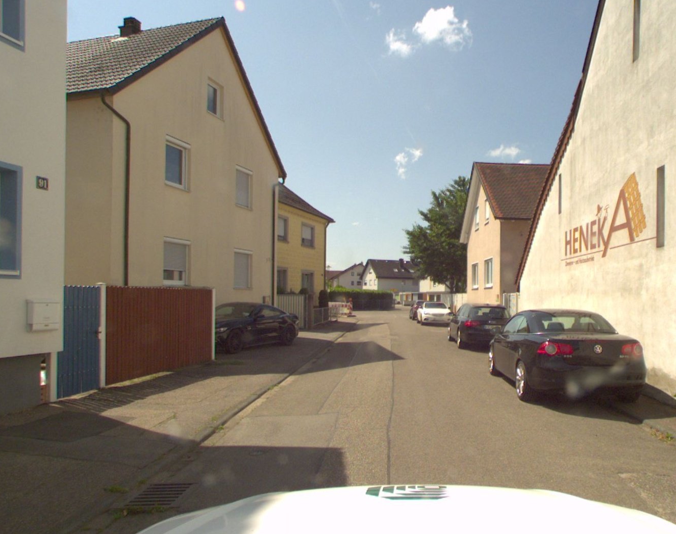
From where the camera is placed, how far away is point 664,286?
684 centimetres

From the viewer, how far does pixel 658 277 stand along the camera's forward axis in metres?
7.01

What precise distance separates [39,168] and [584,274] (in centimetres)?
978

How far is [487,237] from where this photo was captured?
23.6 meters

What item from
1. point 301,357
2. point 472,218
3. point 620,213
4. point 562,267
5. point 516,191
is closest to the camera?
point 620,213

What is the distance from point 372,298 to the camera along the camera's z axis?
59942mm

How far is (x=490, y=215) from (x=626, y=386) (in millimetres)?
17754

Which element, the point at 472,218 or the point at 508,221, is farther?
the point at 472,218

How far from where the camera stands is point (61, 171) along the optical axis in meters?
7.51

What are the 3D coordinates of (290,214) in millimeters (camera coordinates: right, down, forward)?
(-2532, -2905, 29372)

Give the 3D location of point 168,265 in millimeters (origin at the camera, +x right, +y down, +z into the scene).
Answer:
(-4828, 14, 15191)

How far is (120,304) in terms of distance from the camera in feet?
29.4

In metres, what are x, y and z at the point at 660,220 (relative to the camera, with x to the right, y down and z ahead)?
(5.03, -0.73, 7.17)

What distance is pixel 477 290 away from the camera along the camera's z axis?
26.0m

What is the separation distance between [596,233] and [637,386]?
13.5 feet

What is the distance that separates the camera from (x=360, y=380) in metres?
9.12

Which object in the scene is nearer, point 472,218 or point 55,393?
point 55,393

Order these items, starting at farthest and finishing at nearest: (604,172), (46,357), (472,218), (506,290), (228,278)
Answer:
(472,218) → (506,290) → (228,278) → (604,172) → (46,357)

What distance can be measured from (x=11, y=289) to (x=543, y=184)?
1178 centimetres

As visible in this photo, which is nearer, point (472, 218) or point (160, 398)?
point (160, 398)

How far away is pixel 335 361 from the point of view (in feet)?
42.0

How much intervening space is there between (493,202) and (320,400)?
1669 centimetres

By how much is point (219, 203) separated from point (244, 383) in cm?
936
